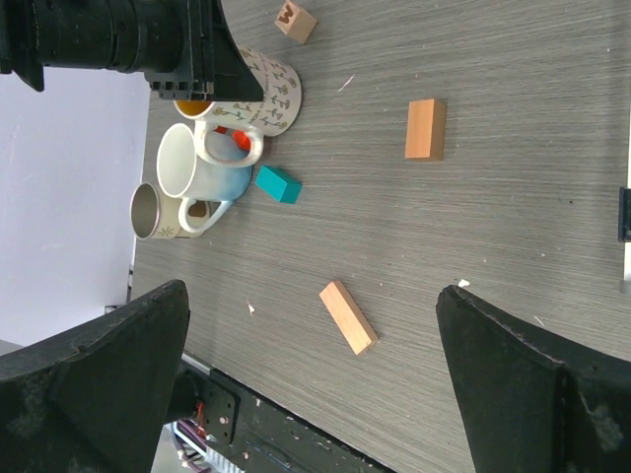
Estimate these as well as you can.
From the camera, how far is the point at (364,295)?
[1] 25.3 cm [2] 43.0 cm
2

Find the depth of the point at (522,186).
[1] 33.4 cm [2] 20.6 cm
1

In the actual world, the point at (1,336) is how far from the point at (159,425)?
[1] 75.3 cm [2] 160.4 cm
1

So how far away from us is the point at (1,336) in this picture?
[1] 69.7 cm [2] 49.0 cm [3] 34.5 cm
1

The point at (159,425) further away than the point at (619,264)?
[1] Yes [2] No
2

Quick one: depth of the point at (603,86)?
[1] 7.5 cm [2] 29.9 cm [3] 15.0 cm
2

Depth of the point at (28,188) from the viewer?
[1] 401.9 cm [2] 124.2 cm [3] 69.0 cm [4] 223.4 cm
3

